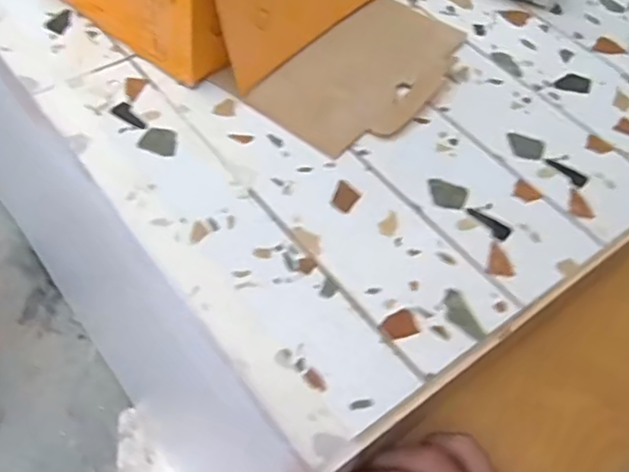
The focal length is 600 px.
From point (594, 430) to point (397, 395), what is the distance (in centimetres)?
16.3

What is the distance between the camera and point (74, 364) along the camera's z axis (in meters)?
0.924

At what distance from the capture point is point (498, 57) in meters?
0.479

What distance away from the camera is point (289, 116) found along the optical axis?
1.337 ft

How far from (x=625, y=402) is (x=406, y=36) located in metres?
0.296

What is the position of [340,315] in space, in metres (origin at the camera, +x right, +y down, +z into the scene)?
(0.013, 0.043, 0.325)

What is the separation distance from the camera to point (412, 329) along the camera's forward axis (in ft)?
1.072

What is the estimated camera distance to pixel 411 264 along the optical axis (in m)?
0.351

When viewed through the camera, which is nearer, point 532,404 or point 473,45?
point 532,404

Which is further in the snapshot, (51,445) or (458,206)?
(51,445)

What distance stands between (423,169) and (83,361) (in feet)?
2.387

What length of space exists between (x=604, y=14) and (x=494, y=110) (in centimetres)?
17.0

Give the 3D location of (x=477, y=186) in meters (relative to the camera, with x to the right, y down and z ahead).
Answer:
(0.102, -0.030, 0.395)

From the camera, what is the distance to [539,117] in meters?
0.441

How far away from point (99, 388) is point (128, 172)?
64.9cm

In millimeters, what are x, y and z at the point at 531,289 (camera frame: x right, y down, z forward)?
(121, 31, 351)

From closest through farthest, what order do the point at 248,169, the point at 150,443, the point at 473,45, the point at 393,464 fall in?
the point at 393,464 < the point at 248,169 < the point at 473,45 < the point at 150,443

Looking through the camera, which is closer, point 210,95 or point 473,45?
point 210,95

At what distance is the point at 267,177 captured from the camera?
378mm

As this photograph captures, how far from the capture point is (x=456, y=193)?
390mm

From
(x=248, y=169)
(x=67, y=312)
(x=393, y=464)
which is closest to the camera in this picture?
(x=393, y=464)

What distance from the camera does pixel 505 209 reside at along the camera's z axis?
38.6 cm

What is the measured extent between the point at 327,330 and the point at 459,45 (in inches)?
10.67
